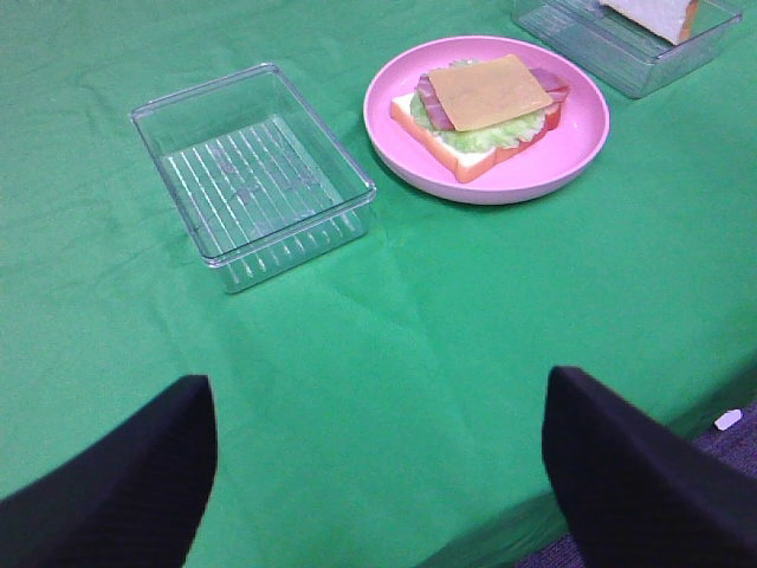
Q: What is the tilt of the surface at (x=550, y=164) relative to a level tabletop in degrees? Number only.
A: 6
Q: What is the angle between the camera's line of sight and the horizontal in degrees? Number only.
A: 55
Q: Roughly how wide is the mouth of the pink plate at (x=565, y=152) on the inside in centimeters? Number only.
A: 20.0
